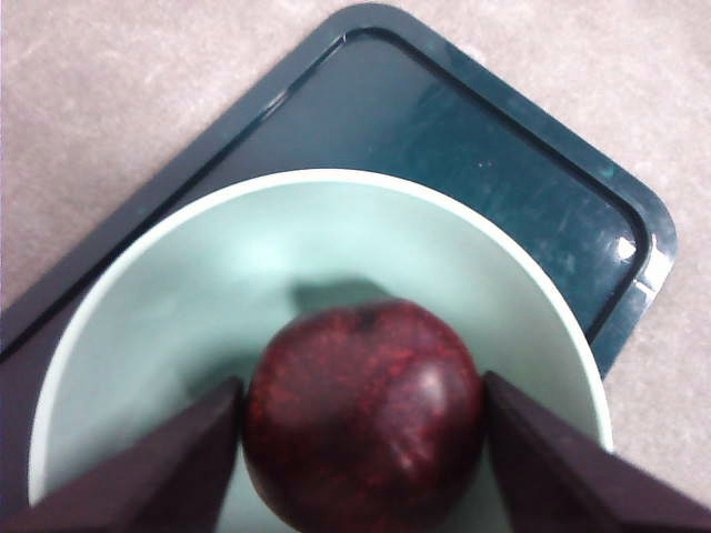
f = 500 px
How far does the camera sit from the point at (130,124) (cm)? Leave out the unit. 18.8
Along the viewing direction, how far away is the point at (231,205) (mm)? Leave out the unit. 125
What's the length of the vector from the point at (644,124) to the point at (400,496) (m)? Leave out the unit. 0.192
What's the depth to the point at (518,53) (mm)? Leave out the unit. 217
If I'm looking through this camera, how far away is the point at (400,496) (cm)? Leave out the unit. 9.5
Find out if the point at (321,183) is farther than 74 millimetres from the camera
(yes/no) Yes
